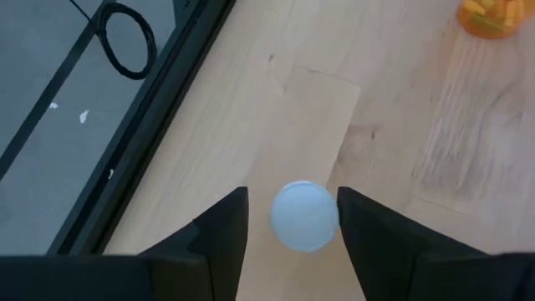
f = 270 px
If this photo were converted to a disparity image with closer points shown lighter, which would be darker, the white cap seen at (303, 216) or the bottle seen at (491, 17)?
Answer:
the bottle
Pulling a blind down over this picture from the top, which disappears first: the white cap seen at (303, 216) or the bottle seen at (491, 17)?
Answer:
the bottle
Which side of the bottle seen at (491, 17) is the inner side, facing the white cap seen at (303, 216), in the image, left or right?
Answer:
left
Which edge of the photo, left or right, is the bottle seen at (491, 17) nearer to?
Answer:
right
